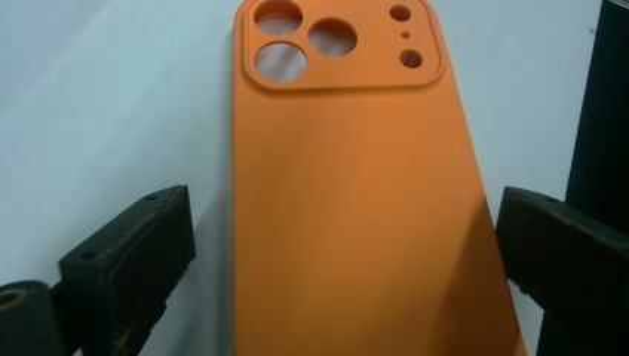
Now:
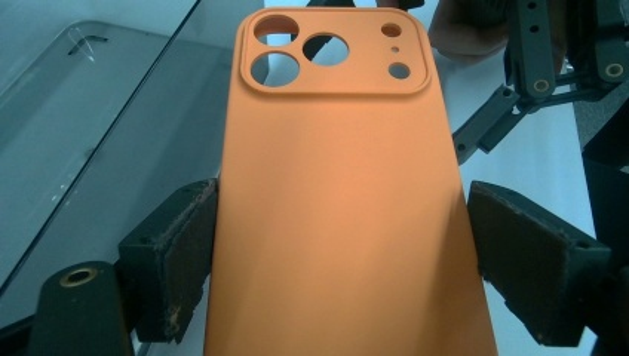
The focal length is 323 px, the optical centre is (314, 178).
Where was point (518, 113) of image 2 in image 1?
moved
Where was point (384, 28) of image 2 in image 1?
moved
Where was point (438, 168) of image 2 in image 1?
moved
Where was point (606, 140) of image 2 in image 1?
out of view
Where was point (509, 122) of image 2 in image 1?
moved
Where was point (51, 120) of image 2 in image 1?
out of view
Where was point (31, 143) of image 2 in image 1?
out of view
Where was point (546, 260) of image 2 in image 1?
on the gripper
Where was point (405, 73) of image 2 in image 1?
moved
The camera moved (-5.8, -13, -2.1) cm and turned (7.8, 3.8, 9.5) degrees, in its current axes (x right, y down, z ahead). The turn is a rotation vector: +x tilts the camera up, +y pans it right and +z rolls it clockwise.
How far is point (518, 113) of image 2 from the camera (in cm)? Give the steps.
Match in image 1: it moved, so can't triangulate
Depth by eye ≈ 13.0 cm
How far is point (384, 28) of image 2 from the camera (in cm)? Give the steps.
Match in image 1: it moved, so can't triangulate
Depth by eye ≈ 11.6 cm
